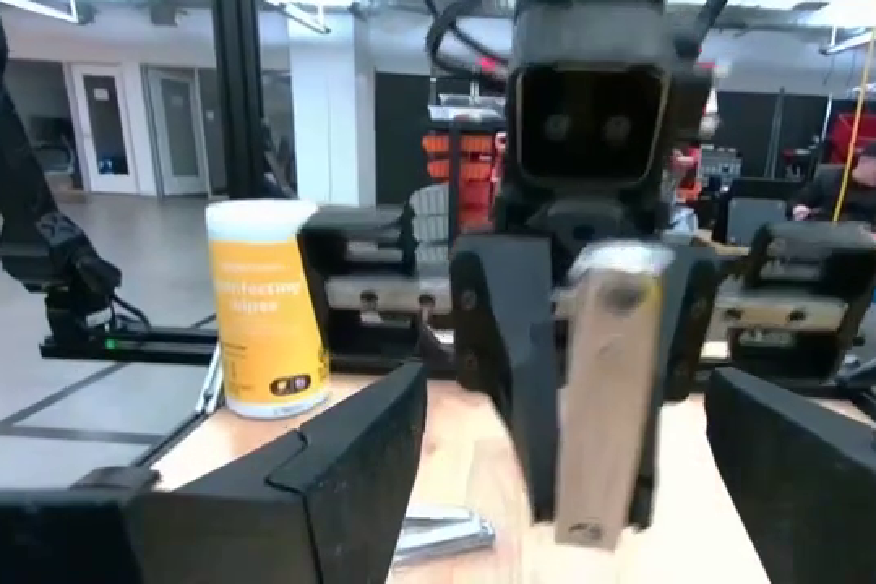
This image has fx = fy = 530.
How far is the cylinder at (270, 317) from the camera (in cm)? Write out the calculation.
Actual size ≈ 21.9 cm
Edge pixels: (260, 199), (279, 418)
Apparent size = √((279 − 260)² + (418 − 199)²) = 220 px
Depth = focal length × actual size ÷ apparent size = 530 × 21.9 ÷ 220 = 52.8 cm
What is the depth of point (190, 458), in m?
0.466
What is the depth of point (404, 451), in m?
0.091
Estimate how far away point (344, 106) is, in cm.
509.2
